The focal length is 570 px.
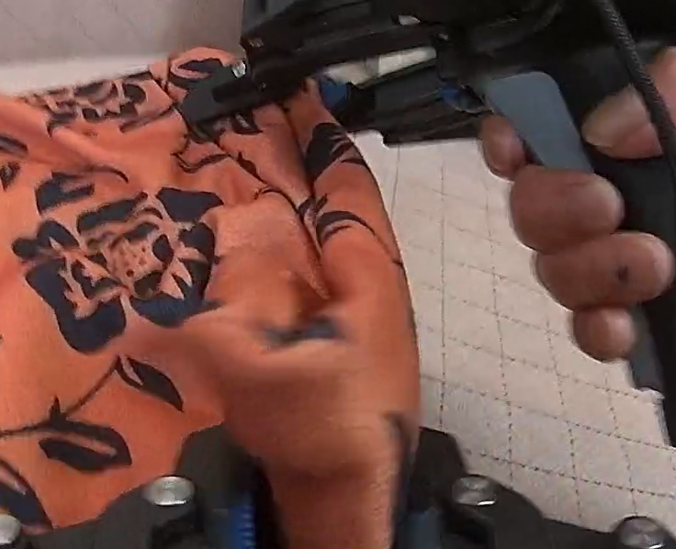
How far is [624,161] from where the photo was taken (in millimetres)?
112

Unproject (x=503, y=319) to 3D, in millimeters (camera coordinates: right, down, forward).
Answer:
(93, 26, 307)

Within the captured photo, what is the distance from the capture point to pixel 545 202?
0.118m

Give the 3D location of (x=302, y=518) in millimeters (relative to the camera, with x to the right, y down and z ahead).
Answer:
(-5, 35, 76)

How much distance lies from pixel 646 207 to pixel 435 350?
177 mm

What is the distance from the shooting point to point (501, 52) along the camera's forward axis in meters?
0.125

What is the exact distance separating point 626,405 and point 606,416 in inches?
0.80

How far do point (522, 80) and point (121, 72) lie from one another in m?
0.383

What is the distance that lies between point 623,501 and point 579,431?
1.73 inches

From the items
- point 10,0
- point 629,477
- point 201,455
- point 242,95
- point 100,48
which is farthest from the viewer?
point 100,48

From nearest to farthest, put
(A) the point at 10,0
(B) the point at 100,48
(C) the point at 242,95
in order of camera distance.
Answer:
1. (C) the point at 242,95
2. (A) the point at 10,0
3. (B) the point at 100,48

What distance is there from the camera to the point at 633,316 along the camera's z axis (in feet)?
0.352

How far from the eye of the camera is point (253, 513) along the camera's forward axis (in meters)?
0.080

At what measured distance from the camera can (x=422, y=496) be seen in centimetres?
8.4

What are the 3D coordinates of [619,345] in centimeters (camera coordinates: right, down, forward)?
(5.9, 1.6, 10.8)

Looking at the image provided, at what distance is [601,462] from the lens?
0.247m

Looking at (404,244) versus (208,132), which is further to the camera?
(404,244)

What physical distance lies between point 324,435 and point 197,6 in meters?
0.504

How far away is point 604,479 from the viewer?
0.788ft

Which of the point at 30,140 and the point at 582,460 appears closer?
the point at 30,140

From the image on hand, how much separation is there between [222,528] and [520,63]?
11.8 centimetres

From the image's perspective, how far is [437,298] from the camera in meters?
0.305

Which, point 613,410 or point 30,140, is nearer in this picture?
point 30,140
